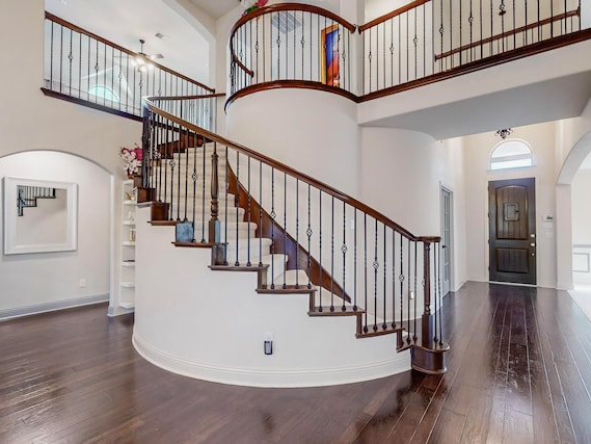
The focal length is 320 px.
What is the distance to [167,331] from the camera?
2788 millimetres

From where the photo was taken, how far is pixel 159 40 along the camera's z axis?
21.2 feet

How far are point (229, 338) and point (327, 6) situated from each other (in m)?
5.61

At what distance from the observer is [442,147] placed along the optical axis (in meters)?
5.39

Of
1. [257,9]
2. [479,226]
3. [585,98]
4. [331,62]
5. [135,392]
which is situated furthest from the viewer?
[479,226]

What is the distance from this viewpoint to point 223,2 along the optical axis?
5576 millimetres

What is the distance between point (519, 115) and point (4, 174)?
6.47 meters

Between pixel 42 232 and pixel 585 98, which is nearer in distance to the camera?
pixel 585 98

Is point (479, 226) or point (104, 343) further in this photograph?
point (479, 226)

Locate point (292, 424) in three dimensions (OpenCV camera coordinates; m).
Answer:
(-0.02, 1.24, 1.96)

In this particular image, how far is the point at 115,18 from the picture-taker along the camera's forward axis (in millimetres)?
5801

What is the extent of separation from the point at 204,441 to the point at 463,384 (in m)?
1.92

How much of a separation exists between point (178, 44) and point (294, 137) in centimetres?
458

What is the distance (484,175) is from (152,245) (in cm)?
687

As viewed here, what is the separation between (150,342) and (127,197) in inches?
90.2

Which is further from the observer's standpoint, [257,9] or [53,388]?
[257,9]

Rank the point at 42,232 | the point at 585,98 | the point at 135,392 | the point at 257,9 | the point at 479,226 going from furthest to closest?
the point at 479,226 → the point at 42,232 → the point at 257,9 → the point at 585,98 → the point at 135,392

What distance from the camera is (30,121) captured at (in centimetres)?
366

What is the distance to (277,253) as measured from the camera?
3.54 metres

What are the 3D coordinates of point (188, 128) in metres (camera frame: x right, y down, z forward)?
(-0.90, -0.79, 2.72)

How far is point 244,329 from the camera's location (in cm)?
248

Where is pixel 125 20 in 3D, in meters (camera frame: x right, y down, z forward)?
(-3.06, -3.63, 5.85)

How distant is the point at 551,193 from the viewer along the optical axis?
6.17 m
